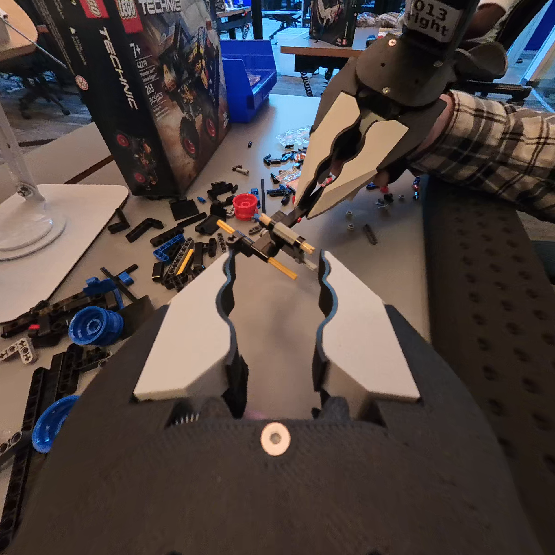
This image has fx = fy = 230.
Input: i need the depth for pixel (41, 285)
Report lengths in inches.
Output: 9.2 in
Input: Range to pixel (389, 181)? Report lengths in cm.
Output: 21.3 cm
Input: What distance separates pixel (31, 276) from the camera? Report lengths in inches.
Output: 9.5 in
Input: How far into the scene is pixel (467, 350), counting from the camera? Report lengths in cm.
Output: 17.0 cm
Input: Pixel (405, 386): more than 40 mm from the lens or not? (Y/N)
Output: Y
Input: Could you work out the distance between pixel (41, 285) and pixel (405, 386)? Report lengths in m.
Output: 0.322 m
